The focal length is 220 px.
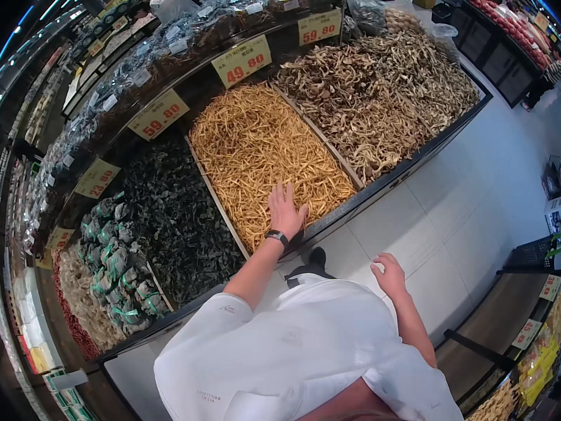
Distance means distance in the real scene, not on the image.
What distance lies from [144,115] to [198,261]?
1.852 feet

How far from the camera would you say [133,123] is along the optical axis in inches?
23.37

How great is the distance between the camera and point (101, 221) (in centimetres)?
71.4

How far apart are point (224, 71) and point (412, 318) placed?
956 millimetres

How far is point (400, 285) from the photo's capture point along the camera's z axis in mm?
492

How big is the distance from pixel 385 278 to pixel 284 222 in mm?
330

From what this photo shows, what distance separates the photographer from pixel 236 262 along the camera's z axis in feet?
2.301

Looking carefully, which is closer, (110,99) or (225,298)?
(225,298)

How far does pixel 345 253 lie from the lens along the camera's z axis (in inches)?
60.31

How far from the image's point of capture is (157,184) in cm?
68.1

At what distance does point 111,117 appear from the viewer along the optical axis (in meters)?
0.538

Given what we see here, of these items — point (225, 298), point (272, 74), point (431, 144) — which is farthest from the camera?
point (272, 74)

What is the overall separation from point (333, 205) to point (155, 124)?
28.47 inches

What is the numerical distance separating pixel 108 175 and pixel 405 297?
45.75 inches

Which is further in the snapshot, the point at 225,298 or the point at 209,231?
the point at 209,231

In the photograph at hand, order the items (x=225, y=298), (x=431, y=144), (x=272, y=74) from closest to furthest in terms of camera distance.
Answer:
1. (x=225, y=298)
2. (x=431, y=144)
3. (x=272, y=74)

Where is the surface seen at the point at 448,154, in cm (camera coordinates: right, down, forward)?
(128.8, -44.5, 124.8)

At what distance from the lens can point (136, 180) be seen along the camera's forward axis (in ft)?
2.162

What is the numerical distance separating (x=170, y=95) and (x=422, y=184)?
5.597ft

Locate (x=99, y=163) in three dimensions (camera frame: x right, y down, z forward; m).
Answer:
(-0.706, -0.186, 0.598)

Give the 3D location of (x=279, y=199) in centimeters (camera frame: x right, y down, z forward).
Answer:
(-0.3, -3.2, 63.9)

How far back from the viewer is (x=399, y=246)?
1.515m
